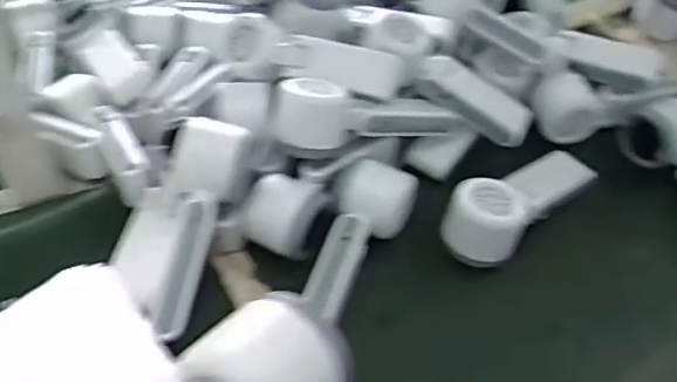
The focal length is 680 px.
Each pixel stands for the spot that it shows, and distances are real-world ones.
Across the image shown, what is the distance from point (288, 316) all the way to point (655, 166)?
0.470 meters

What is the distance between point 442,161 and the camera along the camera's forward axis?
62.1 centimetres

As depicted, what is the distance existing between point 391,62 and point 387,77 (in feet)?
0.048

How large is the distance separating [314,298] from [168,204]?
14.5 cm

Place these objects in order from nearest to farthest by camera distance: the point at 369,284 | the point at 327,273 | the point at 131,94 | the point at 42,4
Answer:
the point at 327,273, the point at 369,284, the point at 131,94, the point at 42,4

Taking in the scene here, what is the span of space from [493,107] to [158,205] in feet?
1.004

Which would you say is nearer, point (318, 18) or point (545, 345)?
point (545, 345)

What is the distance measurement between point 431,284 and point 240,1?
14.78 inches

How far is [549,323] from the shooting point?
0.527 meters

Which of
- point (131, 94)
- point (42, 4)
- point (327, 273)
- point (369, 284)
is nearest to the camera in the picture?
point (327, 273)

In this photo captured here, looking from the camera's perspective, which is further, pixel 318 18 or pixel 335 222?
pixel 318 18

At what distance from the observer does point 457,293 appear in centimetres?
54.8

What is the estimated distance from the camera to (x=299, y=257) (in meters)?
0.536

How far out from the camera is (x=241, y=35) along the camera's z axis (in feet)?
1.998

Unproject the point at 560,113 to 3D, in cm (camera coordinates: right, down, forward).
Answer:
(21.2, -7.4, 64.4)

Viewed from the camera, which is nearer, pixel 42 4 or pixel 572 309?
pixel 572 309

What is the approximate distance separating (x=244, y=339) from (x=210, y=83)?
40.2 centimetres

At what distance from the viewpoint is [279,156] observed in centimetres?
57.4

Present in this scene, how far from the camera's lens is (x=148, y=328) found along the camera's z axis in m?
0.468

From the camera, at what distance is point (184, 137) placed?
504 mm

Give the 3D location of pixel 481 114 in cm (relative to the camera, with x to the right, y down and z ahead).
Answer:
(13.0, -7.0, 61.3)

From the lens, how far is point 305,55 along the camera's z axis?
0.608 metres

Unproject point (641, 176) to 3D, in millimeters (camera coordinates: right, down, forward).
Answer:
(284, -14, 634)
